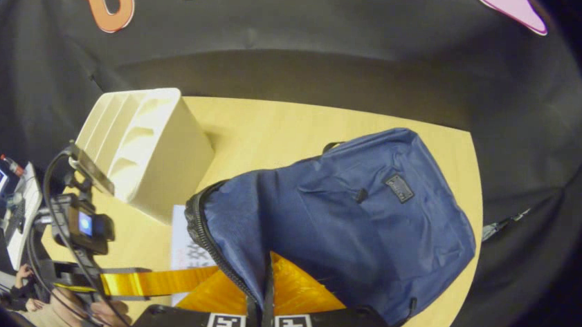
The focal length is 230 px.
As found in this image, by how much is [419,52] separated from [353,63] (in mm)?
129

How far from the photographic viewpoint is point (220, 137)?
1.627 feet

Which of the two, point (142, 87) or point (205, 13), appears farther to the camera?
point (142, 87)

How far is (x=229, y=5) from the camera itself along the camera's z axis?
324mm

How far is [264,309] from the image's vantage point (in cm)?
7.8

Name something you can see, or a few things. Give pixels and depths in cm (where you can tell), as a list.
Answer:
- schoolbag [345, 216]
- counter [262, 133]: 47.8 cm
- bookshelf [144, 146]: 32.4 cm

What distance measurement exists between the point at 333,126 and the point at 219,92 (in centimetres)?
32.0

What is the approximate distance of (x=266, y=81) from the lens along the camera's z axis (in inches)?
18.65

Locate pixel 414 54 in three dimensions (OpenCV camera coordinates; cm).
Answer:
(21.3, -20.1, 28.9)

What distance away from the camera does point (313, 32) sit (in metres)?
0.331

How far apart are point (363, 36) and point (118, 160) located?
1.617ft

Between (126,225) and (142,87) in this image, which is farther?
(142,87)

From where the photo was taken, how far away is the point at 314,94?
0.464 meters

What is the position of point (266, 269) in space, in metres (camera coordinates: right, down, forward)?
(-0.013, 0.071, 0.117)

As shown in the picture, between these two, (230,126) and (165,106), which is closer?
(165,106)

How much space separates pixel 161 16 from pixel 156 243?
605mm

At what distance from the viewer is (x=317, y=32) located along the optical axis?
32.7 cm

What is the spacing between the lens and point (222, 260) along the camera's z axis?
0.358 ft
